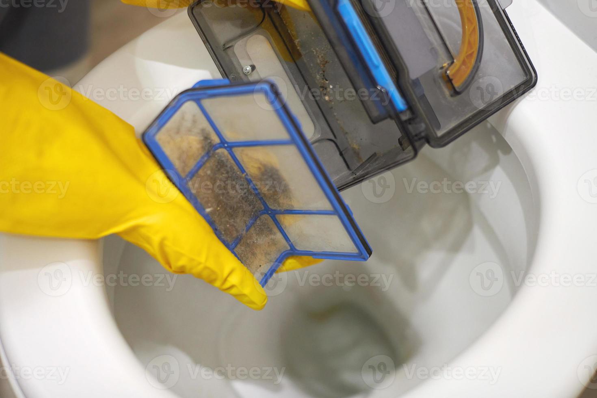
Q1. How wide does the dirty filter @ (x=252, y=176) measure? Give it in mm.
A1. about 78 millimetres

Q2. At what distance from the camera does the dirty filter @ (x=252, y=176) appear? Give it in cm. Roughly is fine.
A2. about 33 centimetres

